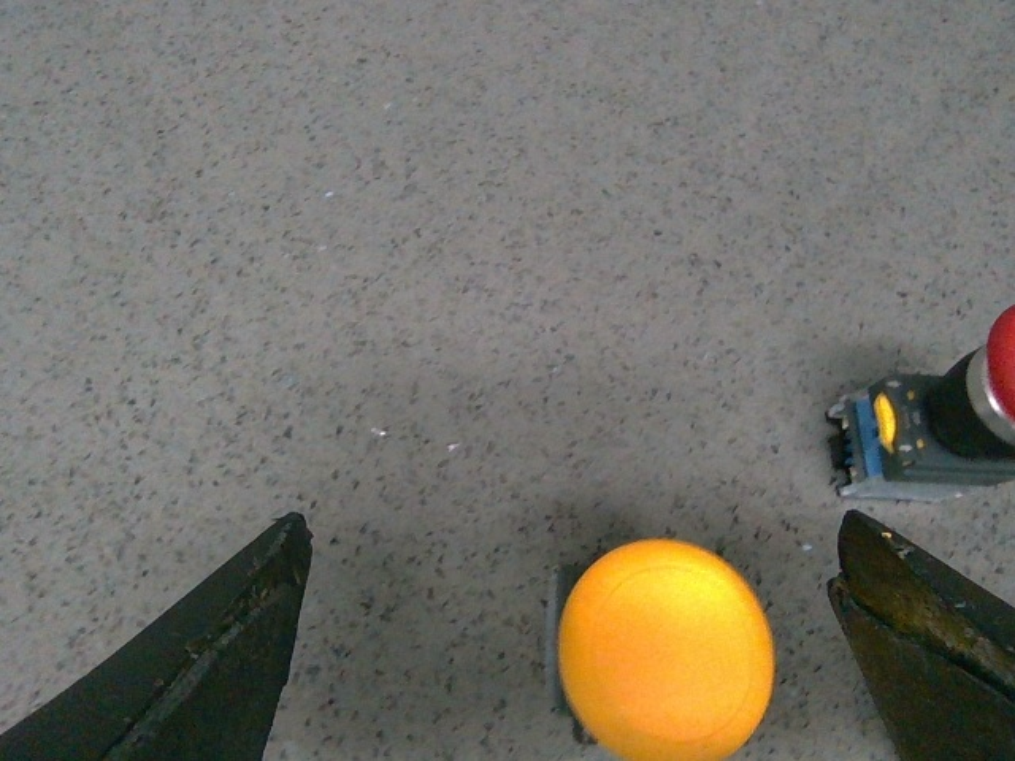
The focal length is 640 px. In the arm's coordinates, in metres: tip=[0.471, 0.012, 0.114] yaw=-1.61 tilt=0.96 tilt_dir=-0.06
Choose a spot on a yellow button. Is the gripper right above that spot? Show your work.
Yellow button: pixel (666, 647)
Where the gripper would land: (519, 591)
Error right in the image ≈ 0.019 m
Error up in the image ≈ -0.017 m
Image right, in the arm's axes = (cos(yaw), sin(yaw)) = (cos(-1.61), sin(-1.61)) = (-0.039, -0.999)
Image up, in the arm's axes = (-sin(yaw), cos(yaw)) = (0.999, -0.039)
Move = error right * image right + error up * image up = 0.019 * (-0.039, -0.999) + (-0.017) * (0.999, -0.039) = (-0.018, -0.018) m
Goal = tip + move = (0.471, 0.012) + (-0.018, -0.018) = (0.453, -0.006) m
Length of the move = sqrt((-0.018)^2 + (-0.018)^2) = 0.025 m
Lined up (within 0.02 m)? 0.025 >= 0.02, so no
